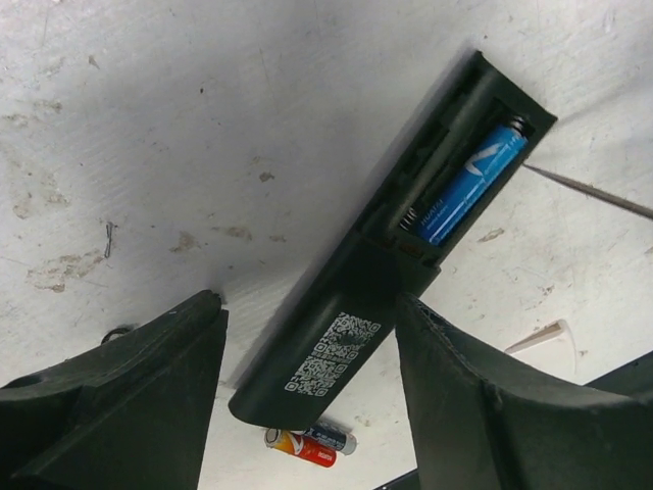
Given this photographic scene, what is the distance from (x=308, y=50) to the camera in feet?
0.373

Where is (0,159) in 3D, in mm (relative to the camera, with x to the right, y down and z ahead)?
(-80, -21, 107)

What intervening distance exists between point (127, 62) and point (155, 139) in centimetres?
1.9

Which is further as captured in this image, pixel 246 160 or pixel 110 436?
pixel 246 160

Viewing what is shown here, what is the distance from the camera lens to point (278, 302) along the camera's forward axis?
16.0 cm

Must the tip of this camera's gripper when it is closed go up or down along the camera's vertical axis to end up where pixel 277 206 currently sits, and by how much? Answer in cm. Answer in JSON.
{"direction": "up", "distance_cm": 3.1}

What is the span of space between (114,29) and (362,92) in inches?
2.50

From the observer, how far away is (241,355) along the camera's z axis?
0.170 meters

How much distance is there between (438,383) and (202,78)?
9.1 cm

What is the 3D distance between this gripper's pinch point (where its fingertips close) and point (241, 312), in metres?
0.026

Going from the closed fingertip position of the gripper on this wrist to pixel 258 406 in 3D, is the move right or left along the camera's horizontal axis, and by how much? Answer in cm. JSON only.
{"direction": "left", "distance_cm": 1.9}

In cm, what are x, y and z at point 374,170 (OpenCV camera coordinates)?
(1.5, -2.3, 14.0)

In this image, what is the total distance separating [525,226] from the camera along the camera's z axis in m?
0.174

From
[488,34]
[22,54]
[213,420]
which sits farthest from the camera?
[213,420]

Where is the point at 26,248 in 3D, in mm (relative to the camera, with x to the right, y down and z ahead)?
(-84, 1, 122)

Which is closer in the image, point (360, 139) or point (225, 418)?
point (360, 139)

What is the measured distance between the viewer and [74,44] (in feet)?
0.323

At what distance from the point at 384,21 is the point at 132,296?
0.110 m

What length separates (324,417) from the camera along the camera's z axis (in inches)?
8.25

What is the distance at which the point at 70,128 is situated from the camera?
0.354 feet

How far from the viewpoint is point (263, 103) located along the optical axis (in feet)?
0.387

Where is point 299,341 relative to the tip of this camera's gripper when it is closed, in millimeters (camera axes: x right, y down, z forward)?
(-3, 15, 4)

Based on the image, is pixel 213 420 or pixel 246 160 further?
pixel 213 420

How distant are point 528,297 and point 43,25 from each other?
20.0cm

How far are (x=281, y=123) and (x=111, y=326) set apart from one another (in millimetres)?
88

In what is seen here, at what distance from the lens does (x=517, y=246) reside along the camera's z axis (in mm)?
179

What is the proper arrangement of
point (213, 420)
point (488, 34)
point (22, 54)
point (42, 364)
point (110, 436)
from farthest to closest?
point (213, 420)
point (42, 364)
point (488, 34)
point (22, 54)
point (110, 436)
